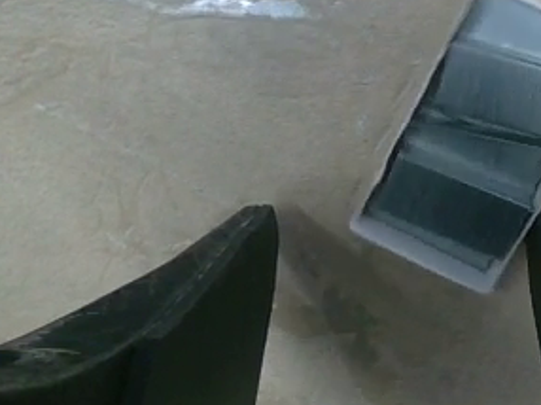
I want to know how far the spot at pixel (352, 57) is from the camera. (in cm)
about 14.3 centimetres
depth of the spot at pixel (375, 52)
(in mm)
about 142 millimetres
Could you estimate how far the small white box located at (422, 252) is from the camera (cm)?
about 15.4 centimetres
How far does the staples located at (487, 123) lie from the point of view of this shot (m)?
about 0.140 metres
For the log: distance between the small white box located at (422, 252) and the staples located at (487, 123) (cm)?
about 3.1 centimetres
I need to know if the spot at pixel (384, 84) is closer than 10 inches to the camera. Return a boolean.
true
